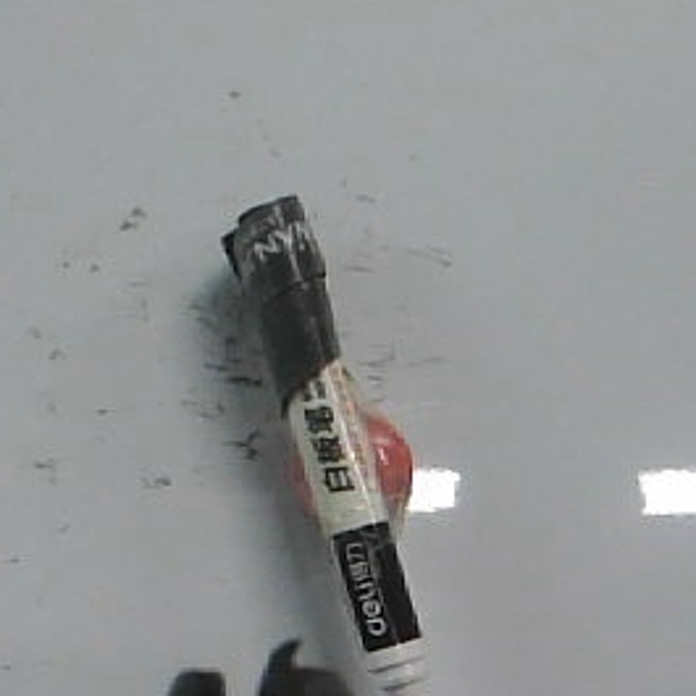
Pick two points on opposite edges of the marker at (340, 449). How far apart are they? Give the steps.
Actual size ≈ 11.9 cm
Edges: (258, 206), (422, 691)
Apparent size = √((422 − 258)² + (691 − 206)²) = 512 px
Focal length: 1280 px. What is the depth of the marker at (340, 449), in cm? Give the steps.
Distance = focal length × actual size / apparent size = 1280 × 11.9 / 512 = 29.8 cm
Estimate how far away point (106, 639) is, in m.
0.319
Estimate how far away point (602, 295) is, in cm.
32.4
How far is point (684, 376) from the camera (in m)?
0.322
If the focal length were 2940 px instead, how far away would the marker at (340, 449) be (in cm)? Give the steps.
Distance = focal length × actual size / apparent size = 2940 × 11.9 / 512 = 68.3 cm
